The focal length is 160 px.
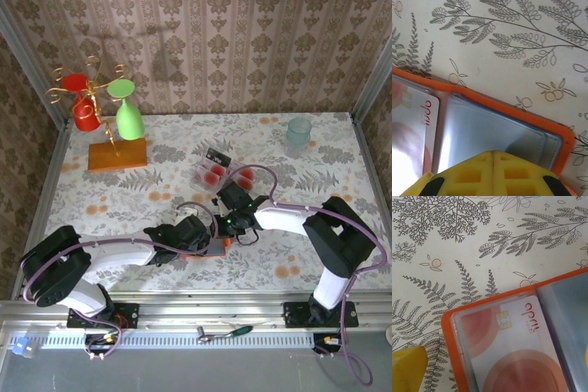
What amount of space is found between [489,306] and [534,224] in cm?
8.1

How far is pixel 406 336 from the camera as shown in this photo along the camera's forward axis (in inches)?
4.89

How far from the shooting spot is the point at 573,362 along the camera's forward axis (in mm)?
102

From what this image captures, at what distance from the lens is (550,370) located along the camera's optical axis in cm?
10.0

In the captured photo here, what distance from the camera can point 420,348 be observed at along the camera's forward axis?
0.305 ft

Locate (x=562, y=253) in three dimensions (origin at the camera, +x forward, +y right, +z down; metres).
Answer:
(0.126, 0.060, -0.034)

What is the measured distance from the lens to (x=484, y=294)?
125 mm

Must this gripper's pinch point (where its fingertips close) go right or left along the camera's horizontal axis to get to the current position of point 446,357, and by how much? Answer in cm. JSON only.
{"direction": "left", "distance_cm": 4.1}

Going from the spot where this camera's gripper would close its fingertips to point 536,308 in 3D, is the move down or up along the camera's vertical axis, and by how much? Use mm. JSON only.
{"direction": "up", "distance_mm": 24}

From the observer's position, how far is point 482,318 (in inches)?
4.22

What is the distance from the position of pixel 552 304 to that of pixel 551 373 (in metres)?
0.047

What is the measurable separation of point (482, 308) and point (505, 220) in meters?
0.079

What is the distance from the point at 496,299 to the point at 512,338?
0.100 feet

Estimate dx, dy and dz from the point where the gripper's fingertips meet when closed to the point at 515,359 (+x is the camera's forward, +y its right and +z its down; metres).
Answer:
(0.009, 0.007, 0.008)

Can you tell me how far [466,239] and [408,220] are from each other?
53 millimetres

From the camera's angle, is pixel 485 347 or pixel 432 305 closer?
pixel 485 347

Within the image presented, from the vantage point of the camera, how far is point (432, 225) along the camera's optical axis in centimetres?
13.9

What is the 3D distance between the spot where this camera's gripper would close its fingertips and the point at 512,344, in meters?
0.013

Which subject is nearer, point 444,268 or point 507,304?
point 507,304

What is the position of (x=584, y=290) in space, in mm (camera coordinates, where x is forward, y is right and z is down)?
(110, 69, -3)

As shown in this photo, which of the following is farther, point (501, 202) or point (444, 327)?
point (501, 202)

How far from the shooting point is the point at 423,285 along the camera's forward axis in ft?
0.426

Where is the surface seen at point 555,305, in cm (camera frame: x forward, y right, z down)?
(11.1, 4.8, 0.8)

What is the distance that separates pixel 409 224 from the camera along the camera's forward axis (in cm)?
14.0

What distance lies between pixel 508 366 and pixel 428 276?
91 millimetres
